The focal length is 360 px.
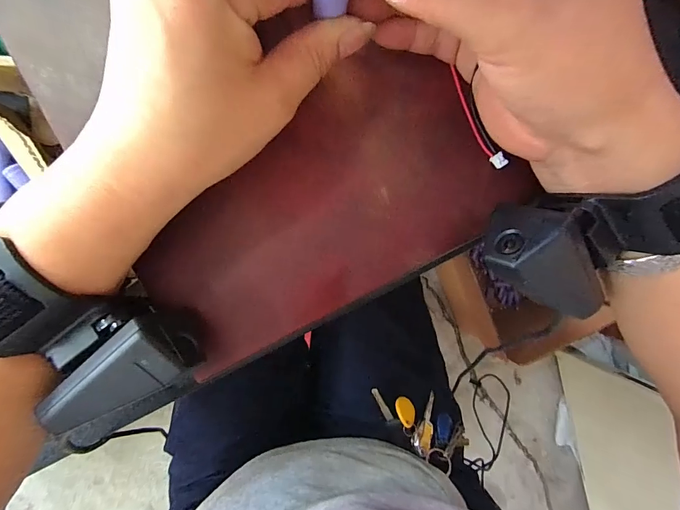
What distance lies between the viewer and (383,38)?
0.159 metres

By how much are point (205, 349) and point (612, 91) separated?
7.53 inches

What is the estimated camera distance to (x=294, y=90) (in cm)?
13.7

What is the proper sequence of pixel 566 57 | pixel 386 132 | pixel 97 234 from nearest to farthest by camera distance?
pixel 566 57 → pixel 97 234 → pixel 386 132

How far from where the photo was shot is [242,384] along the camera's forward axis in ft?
1.300

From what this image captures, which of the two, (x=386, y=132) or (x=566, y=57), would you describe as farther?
(x=386, y=132)

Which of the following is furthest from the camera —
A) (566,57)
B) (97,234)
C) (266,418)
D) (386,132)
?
(266,418)

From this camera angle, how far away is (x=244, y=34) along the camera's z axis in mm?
116

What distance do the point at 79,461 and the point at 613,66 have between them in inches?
57.11

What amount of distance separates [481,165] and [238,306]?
0.141 meters

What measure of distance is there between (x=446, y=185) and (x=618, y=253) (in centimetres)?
7.9

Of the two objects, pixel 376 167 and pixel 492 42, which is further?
pixel 376 167

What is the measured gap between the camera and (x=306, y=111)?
17.7cm

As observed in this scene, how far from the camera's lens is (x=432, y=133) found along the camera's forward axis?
0.591 ft

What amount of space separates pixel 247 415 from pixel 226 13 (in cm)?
38.4

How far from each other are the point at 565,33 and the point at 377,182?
0.302 ft

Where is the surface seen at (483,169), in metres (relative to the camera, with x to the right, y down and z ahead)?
(0.072, -0.043, 0.179)

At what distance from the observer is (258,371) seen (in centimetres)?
40.2

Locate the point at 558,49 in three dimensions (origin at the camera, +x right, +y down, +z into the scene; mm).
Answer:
(67, -63, 109)

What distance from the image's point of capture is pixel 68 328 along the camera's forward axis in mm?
146

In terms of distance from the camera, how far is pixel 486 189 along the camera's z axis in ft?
0.589

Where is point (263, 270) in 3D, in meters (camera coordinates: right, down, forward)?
(-0.039, 0.008, 0.183)
